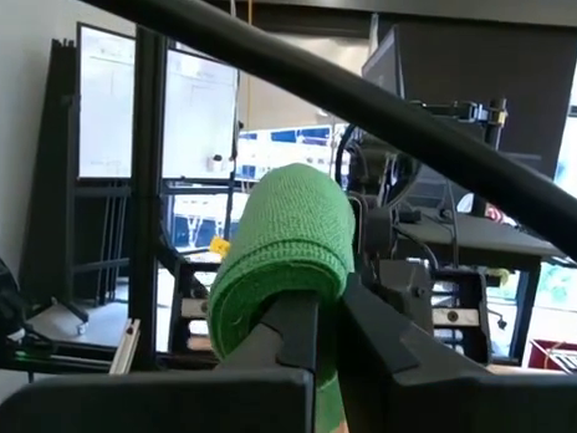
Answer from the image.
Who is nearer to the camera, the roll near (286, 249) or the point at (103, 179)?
The roll near (286, 249)
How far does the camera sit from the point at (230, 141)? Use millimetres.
3267 millimetres
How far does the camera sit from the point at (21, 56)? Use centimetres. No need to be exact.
259 centimetres
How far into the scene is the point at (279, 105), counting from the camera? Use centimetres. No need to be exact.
334 centimetres
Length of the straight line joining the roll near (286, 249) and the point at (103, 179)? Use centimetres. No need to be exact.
283 centimetres
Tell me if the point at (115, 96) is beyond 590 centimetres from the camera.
No
